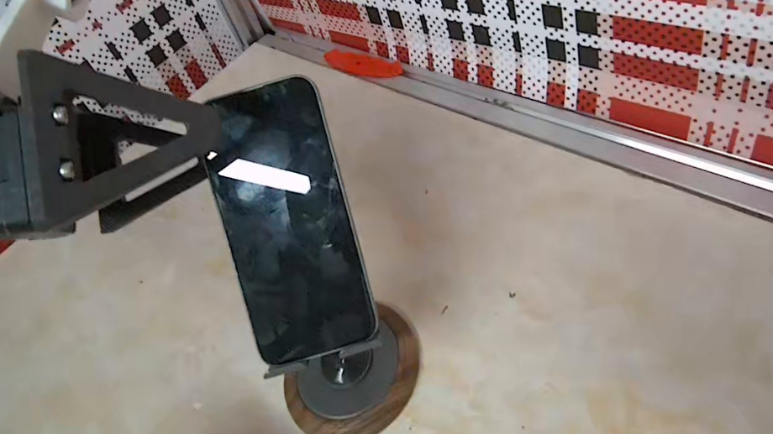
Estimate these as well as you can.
the phone seen at <270, 169> physical width (cm):
7.0
the phone seen at <270, 169> depth (from camera) (cm):
31.5
length estimate for the phone seen at <270, 169> (cm):
14.4
